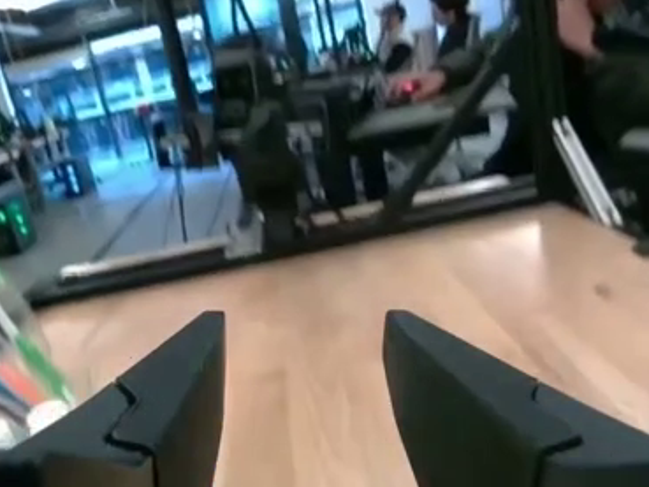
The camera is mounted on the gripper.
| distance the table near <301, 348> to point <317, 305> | 9 centimetres |
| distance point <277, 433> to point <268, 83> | 35 centimetres |
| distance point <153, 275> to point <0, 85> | 476 centimetres |
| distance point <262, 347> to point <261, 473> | 17 centimetres |
